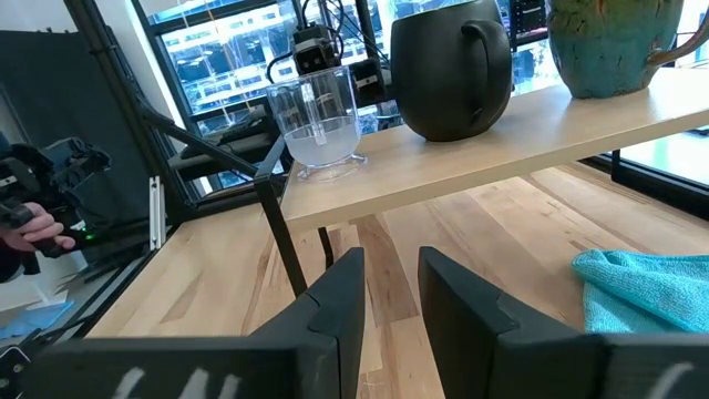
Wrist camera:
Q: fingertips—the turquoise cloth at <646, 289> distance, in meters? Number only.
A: 0.266
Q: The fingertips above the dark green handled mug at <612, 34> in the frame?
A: nope
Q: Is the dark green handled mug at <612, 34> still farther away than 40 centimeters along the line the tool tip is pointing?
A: nope
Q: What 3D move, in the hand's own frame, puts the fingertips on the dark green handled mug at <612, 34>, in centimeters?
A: 19.5 right / 8.0 up / 22.7 forward
